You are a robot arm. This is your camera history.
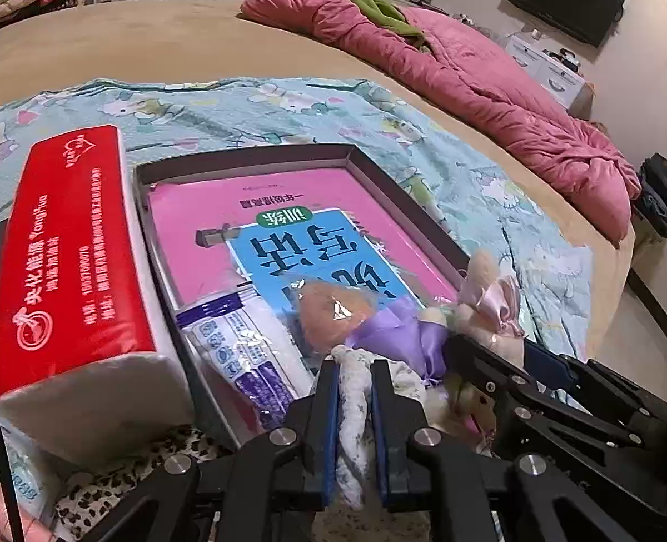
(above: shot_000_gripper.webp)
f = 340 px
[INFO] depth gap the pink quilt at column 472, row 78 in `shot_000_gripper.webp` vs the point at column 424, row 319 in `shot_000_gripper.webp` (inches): 21
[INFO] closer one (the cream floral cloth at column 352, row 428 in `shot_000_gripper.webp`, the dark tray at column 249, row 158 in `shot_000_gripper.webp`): cream floral cloth
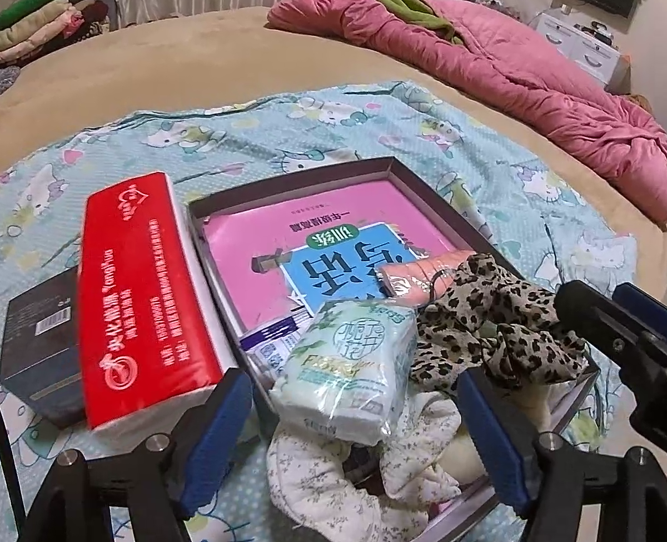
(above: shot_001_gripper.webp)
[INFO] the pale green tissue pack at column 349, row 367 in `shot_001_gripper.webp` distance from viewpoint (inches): 6
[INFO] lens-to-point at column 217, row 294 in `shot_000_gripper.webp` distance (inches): 7
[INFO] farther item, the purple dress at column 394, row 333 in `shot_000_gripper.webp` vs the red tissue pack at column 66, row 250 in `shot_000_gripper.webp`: purple dress
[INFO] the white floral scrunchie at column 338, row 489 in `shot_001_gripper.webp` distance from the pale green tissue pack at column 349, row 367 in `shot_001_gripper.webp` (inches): 2
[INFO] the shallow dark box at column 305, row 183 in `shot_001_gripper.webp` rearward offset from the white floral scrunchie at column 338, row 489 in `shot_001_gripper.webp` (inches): 8
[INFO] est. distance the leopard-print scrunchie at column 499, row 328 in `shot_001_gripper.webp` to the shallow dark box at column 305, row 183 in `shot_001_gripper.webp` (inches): 9
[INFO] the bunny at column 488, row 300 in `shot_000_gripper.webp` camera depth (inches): 6
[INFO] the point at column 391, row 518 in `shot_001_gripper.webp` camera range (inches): 5
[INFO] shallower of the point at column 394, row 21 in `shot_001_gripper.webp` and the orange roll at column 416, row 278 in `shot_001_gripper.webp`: orange roll at column 416, row 278 in `shot_001_gripper.webp`
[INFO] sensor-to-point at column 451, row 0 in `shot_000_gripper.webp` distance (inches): 77
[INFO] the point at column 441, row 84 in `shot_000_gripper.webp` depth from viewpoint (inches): 26
